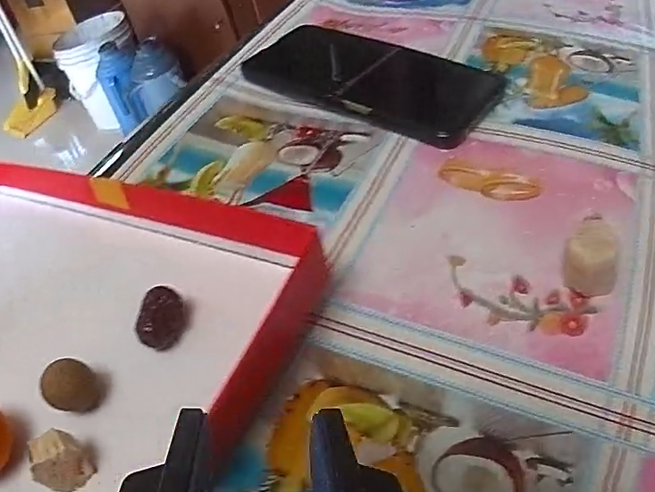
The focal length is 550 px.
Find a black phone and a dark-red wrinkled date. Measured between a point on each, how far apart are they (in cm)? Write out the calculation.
Black phone: at (418, 96), depth: about 30.2 cm
Dark-red wrinkled date: at (160, 326), depth: about 21.9 cm
Gap in the image plane: about 18.6 cm
Depth gap = 30.2 - 21.9 = 8.3 cm
Distance = sqrt(gap in the image plane^2 + depth gap^2) = sqrt(18.6^2 + 8.3^2) = 20.4 cm
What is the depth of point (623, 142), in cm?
25.0
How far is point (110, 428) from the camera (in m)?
0.208
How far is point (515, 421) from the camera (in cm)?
18.1
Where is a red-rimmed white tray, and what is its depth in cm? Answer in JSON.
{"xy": [31, 261], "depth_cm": 29.2}
